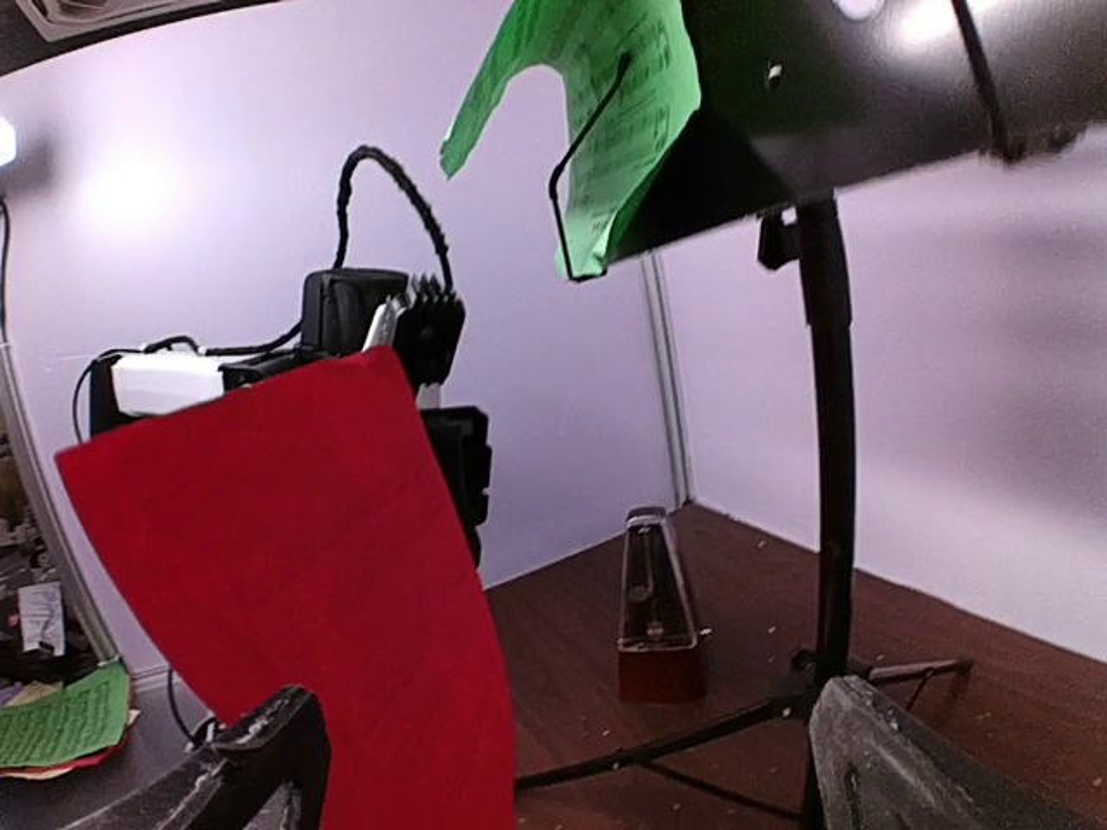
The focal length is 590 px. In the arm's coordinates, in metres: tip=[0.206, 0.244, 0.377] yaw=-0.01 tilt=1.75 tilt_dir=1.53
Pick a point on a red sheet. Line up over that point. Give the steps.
Red sheet: pixel (274, 528)
Going straight down, the gripper lands: below the image
Offset right in the image ≈ -0.084 m
Offset up in the image ≈ 0.066 m
Image right, in the arm's axes = (cos(yaw), sin(yaw)) = (cos(-0.01), sin(-0.01)) = (1.000, -0.010)
Image up, in the arm's axes = (-sin(yaw), cos(yaw)) = (0.010, 1.000)
Move = offset right × image right + offset up × image up = -0.084 × (1.000, -0.010) + 0.066 × (0.010, 1.000) = (-0.083, 0.067) m
Goal = tip + move = (0.206, 0.244) + (-0.083, 0.067) = (0.123, 0.311) m
Length of the move = √((-0.083)² + 0.067²) = 0.107 m
Lined up before moving (within 0.02 m)? 0.107 ≥ 0.02, so no
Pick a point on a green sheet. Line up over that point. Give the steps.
Green sheet: pixel (571, 35)
Going straight down, the gripper lands: below the image
Offset right in the image ≈ 0.043 m
Offset up in the image ≈ 0.271 m
Image right, in the arm's axes = (cos(yaw), sin(yaw)) = (cos(-0.01), sin(-0.01)) = (1.000, -0.010)
Image up, in the arm's axes = (-sin(yaw), cos(yaw)) = (0.010, 1.000)
Move = offset right × image right + offset up × image up = 0.043 × (1.000, -0.010) + 0.271 × (0.010, 1.000) = (0.046, 0.271) m
Goal = tip + move = (0.206, 0.244) + (0.046, 0.271) = (0.252, 0.515) m
Length of the move = √(0.046² + 0.271²) = 0.275 m
Lined up before moving (within 0.02 m)? 0.275 ≥ 0.02, so no
